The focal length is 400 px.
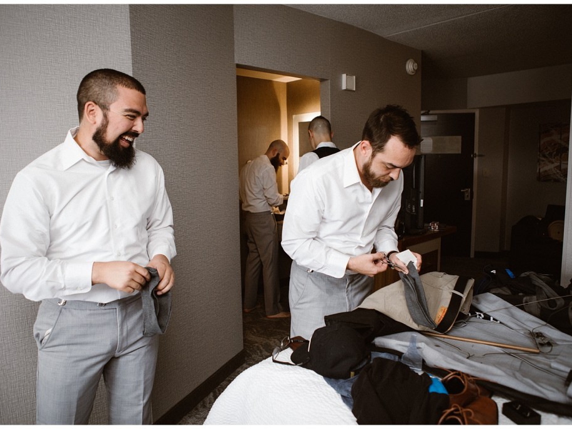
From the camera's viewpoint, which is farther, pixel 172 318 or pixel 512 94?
pixel 512 94

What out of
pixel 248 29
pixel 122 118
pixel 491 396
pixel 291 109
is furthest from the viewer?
pixel 291 109

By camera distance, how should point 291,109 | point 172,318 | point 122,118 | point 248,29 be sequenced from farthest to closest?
point 291,109 > point 248,29 > point 172,318 > point 122,118

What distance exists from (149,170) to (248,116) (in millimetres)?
3449

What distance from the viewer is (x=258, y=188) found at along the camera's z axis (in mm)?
4090

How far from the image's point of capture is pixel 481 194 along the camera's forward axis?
21.3 feet

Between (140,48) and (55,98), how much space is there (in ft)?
1.64

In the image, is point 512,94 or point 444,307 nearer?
point 444,307

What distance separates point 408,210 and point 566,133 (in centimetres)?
408

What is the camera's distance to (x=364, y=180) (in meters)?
1.86

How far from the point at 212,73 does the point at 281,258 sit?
8.37 feet

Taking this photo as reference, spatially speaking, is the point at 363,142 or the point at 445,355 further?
the point at 363,142

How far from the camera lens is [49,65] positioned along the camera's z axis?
5.81ft

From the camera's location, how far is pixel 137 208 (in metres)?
1.51

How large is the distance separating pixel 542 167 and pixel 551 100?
104 cm

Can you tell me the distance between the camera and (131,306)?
4.79 feet

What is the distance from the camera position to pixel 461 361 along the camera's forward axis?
1.24 metres

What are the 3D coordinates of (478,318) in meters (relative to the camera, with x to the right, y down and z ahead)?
(0.76, 0.41, 1.60)

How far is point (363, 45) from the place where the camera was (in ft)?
13.3

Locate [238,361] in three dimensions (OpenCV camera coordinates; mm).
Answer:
(-356, 1094, 3010)

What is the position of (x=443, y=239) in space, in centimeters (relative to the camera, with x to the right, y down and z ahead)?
(256, 41, 657)

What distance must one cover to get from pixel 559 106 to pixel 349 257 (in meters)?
6.04

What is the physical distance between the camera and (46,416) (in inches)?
54.5
